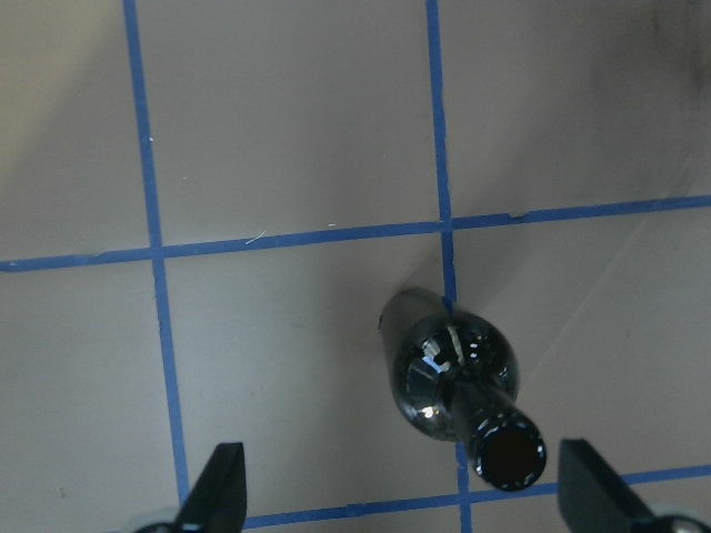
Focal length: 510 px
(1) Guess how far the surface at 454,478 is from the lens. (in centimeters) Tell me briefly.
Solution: Depth: 44.8cm.
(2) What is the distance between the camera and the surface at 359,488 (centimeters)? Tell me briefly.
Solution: The depth is 44.6cm.
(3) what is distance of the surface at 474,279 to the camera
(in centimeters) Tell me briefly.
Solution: Around 43.6cm.
